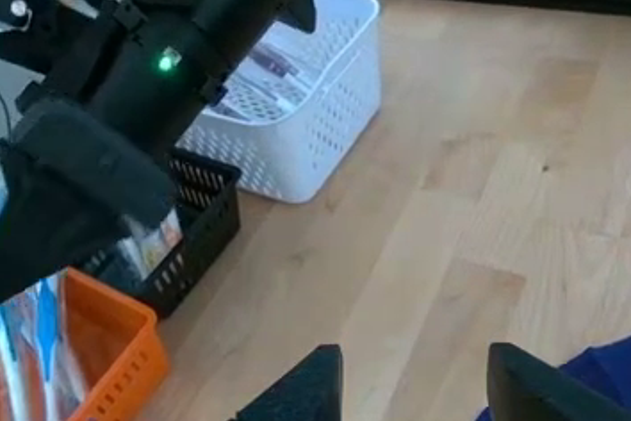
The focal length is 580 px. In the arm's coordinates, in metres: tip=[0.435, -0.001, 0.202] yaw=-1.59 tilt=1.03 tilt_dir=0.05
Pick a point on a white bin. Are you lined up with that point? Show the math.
White bin: at (291, 68)
Where the gripper would land if lowered straight down: below the picture
Offset right in the picture ≈ -0.084 m
Offset up in the picture ≈ 0.356 m
Picture right, in the arm's axes = (cos(yaw), sin(yaw)) = (cos(-1.59), sin(-1.59)) = (-0.019, -1.000)
Picture up, in the arm's axes = (-sin(yaw), cos(yaw)) = (1.000, -0.019)
Move = offset right × picture right + offset up × picture up = -0.084 × (-0.019, -1.000) + 0.356 × (1.000, -0.019) = (0.358, 0.077) m
Target = tip + move = (0.435, -0.001) + (0.358, 0.077) = (0.793, 0.076) m
Distance to move = √(0.358² + 0.077²) = 0.366 m
Lined up (within 0.02 m)? 0.366 ≥ 0.02, so no
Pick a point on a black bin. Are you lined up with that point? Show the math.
Black bin: at (179, 234)
Where the gripper would land if lowered straight down: below the picture
Offset right in the picture ≈ -0.147 m
Offset up in the picture ≈ 0.193 m
Picture right, in the arm's axes = (cos(yaw), sin(yaw)) = (cos(-1.59), sin(-1.59)) = (-0.019, -1.000)
Picture up, in the arm's axes = (-sin(yaw), cos(yaw)) = (1.000, -0.019)
Move = offset right × picture right + offset up × picture up = -0.147 × (-0.019, -1.000) + 0.193 × (1.000, -0.019) = (0.196, 0.143) m
Target = tip + move = (0.435, -0.001) + (0.196, 0.143) = (0.631, 0.142) m
Distance to move = √(0.196² + 0.143²) = 0.243 m
Lined up (within 0.02 m)? 0.243 ≥ 0.02, so no
